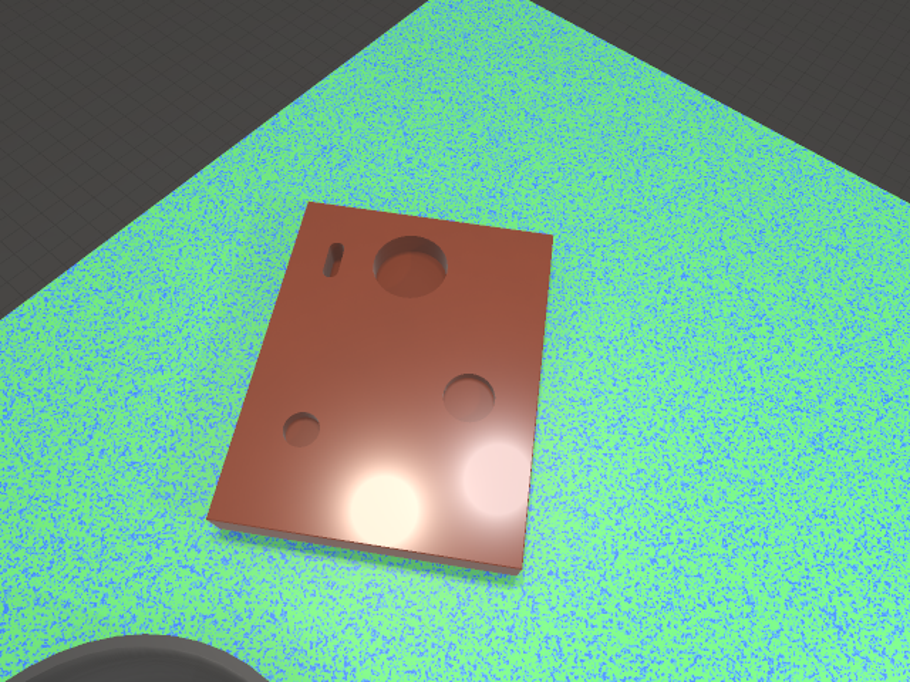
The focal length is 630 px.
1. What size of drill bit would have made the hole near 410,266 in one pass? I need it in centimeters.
3.9 centimeters
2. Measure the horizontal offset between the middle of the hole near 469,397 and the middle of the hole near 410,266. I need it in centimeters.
7.9 centimeters
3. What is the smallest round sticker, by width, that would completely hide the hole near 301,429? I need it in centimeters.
1.7 centimeters
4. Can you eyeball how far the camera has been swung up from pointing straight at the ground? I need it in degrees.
27°
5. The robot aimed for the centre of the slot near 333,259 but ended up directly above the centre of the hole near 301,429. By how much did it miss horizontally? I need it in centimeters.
9.3 centimeters
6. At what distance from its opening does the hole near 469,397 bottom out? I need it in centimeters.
0.5 centimeters
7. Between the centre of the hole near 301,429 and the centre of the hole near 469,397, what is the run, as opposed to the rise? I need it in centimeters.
7.8 centimeters
